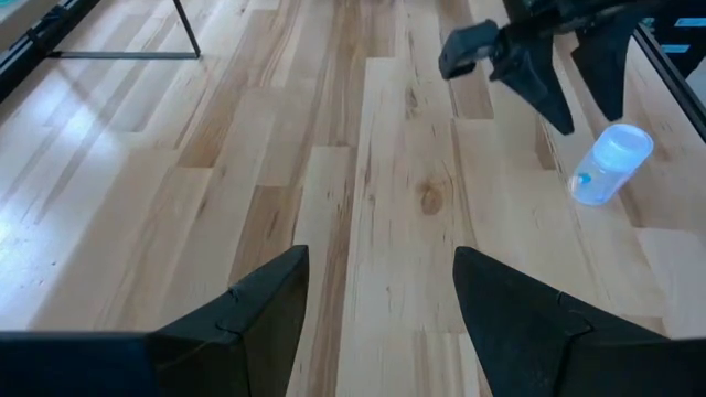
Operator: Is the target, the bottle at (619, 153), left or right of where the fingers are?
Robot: I'm going with right.
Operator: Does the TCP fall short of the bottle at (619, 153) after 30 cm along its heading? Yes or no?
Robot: No.
